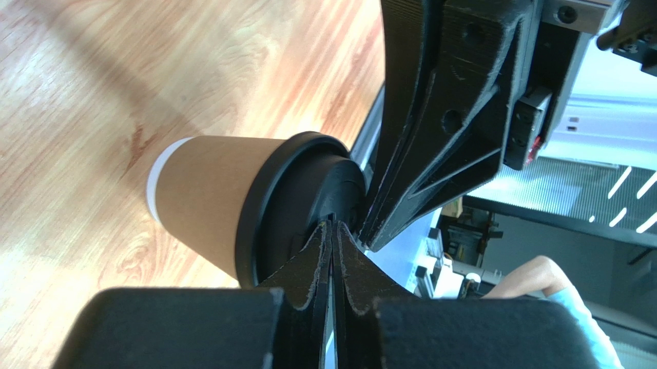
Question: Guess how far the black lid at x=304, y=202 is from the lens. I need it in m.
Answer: about 0.132 m

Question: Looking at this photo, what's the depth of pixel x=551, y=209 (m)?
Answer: about 3.955 m

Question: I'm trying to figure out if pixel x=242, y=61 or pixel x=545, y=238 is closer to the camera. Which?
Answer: pixel x=242, y=61

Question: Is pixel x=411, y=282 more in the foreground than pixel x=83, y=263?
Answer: no

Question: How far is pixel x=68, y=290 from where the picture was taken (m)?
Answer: about 0.159 m

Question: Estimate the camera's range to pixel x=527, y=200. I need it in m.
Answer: about 4.052 m

